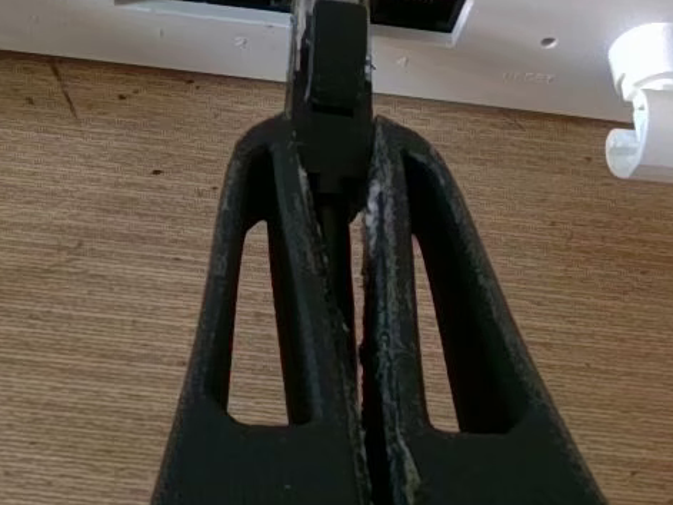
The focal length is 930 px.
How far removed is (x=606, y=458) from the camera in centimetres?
14.1

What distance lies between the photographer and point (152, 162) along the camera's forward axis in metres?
0.150

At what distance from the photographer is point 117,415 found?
130 millimetres

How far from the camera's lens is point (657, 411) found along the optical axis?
0.146 metres

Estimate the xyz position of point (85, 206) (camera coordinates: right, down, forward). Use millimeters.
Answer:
(-40, -7, 144)

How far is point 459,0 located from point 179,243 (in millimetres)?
58

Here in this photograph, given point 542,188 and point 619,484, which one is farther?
point 542,188

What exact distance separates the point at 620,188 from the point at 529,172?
0.052 feet

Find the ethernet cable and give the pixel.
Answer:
(332, 69)

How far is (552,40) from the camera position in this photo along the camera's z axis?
0.150 m

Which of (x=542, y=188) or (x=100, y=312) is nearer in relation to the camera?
(x=100, y=312)

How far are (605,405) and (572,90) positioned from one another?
0.053m

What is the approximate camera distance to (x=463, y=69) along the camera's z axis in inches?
6.18

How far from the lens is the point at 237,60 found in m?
0.156

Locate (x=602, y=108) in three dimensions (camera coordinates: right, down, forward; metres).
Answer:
(0.045, -0.025, 0.165)

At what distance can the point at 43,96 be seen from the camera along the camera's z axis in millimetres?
152

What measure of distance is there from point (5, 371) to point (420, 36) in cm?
8.3
